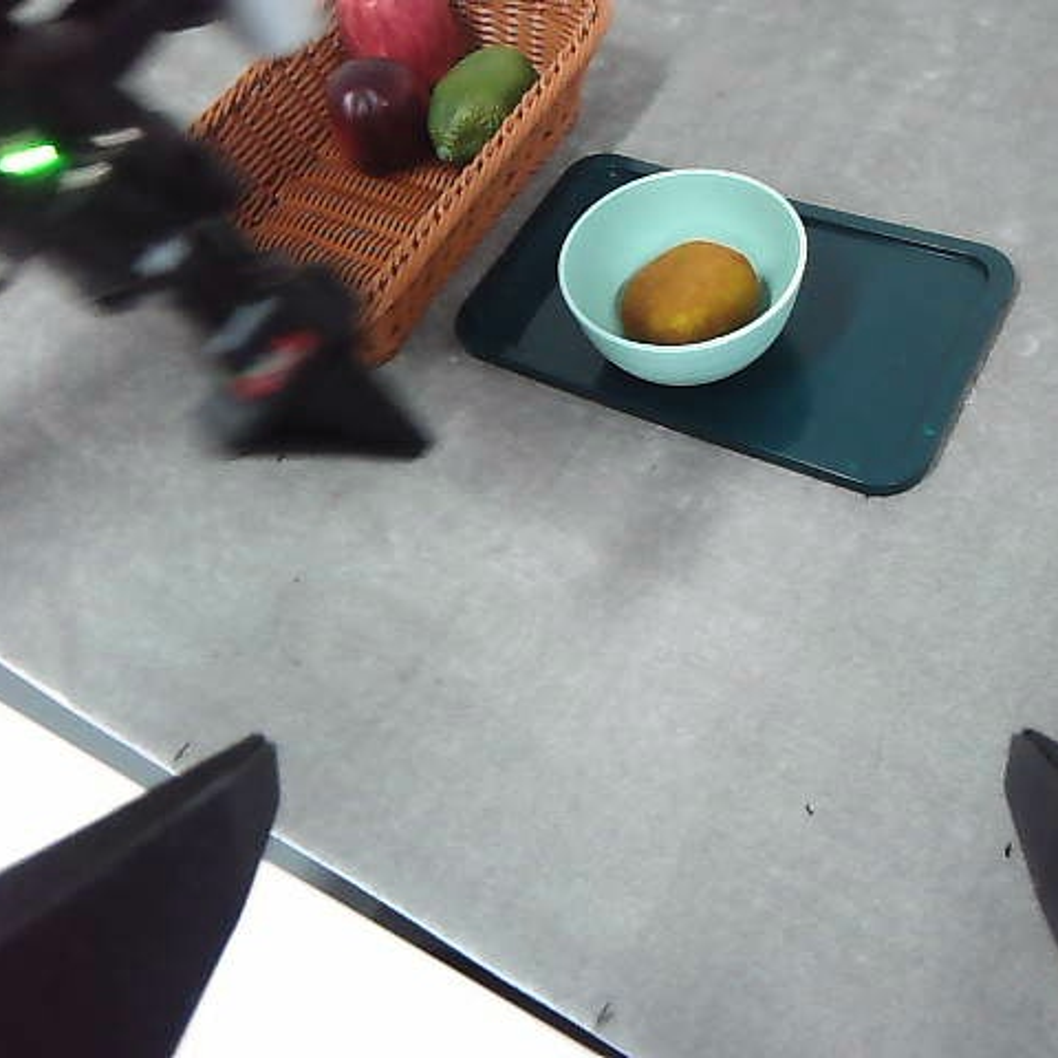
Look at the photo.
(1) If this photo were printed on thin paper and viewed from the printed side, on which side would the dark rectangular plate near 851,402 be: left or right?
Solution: Right.
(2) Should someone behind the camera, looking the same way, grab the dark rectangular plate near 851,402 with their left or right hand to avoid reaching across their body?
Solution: Right.
